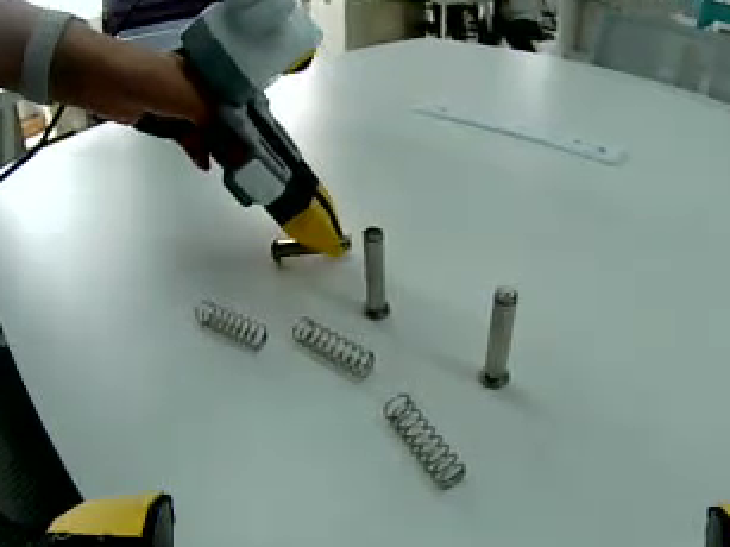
Q1. Work out which of the point at (x=63, y=391) and the spring at (x=426, y=438) is closer to the camera.
A: the spring at (x=426, y=438)
B: the point at (x=63, y=391)
A1. A

Q2. The point at (x=105, y=60) — depth?
A: 10 inches
B: 6 inches
A2. A

Q3. How far from the camera would you say the point at (x=666, y=22) is?
A: 35 inches
B: 71 inches
C: 17 inches
A3. A

Q4. How far does the camera sit from the pins at (x=374, y=272)?
A: 7 inches
B: 12 inches
C: 21 inches
A4. B

Q5. Is it the point at (x=581, y=210) or the point at (x=329, y=464) that's farther from the camera?
A: the point at (x=581, y=210)
B: the point at (x=329, y=464)
A5. A

Q6. need distance the spring at (x=426, y=438) to the point at (x=329, y=464)
A: 1 inch
B: 2 inches
A6. B

Q7. Estimate the distance between the camera and the point at (x=659, y=272).
A: 5 inches
B: 8 inches
C: 13 inches
A7. C

